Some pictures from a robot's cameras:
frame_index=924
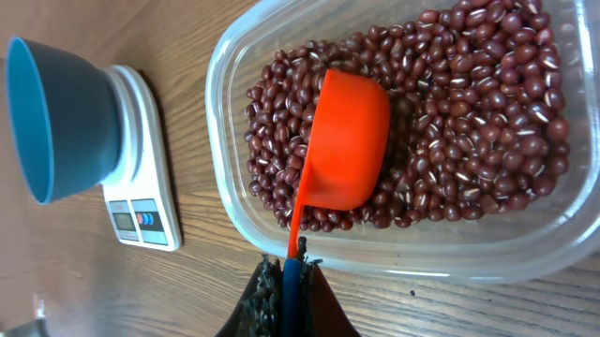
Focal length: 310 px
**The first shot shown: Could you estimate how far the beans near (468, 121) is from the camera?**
~12.1cm.

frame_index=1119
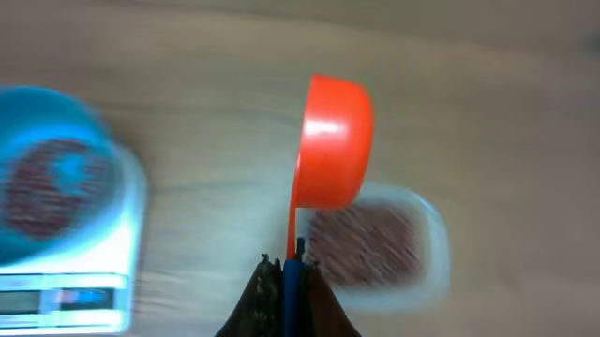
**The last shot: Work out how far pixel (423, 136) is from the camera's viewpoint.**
~42.8cm.

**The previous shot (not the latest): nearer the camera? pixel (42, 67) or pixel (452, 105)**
Pixel (452, 105).

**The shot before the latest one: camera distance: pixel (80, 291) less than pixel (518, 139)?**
No.

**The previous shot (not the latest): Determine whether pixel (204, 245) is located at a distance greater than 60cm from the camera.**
No.

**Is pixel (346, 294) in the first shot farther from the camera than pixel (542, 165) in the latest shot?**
No.

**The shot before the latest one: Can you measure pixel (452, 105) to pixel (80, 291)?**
~77.6cm.

